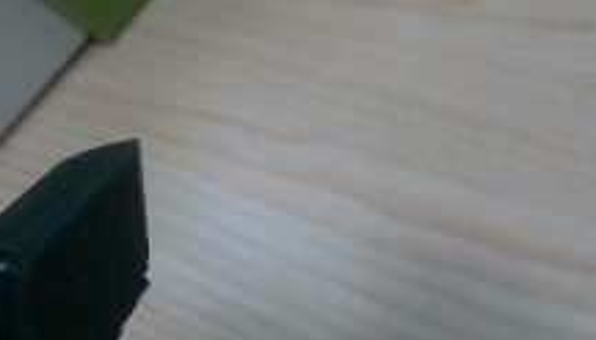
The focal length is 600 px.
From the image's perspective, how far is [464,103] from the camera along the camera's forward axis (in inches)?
8.53

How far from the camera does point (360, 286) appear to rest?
0.590ft

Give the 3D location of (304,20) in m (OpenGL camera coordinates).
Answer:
(0.003, 0.062, -0.247)

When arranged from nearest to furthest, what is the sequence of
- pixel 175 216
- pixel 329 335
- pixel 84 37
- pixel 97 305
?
pixel 97 305
pixel 329 335
pixel 175 216
pixel 84 37

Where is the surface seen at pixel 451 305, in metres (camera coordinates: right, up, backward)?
(0.045, -0.039, -0.175)

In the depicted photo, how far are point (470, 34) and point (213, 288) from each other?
14.1 cm

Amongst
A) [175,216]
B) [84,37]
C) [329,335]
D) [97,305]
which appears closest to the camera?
[97,305]

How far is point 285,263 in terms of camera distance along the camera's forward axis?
18.6 cm

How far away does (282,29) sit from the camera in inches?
9.66

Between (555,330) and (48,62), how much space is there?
0.638 ft

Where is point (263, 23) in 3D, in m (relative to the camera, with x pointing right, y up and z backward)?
(-0.014, 0.061, -0.248)

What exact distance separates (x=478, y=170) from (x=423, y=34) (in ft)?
0.22

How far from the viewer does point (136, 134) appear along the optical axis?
0.22m

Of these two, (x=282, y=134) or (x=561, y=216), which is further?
(x=282, y=134)

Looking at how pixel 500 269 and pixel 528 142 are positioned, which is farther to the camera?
pixel 528 142

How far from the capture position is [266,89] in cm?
22.7

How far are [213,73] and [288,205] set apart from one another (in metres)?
0.07

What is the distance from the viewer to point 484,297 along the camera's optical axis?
175mm

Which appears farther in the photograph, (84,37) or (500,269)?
(84,37)

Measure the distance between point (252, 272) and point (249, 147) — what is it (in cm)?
4.7

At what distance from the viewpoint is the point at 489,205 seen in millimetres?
192

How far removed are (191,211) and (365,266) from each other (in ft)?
0.20

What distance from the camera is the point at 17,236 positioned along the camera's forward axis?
68 millimetres
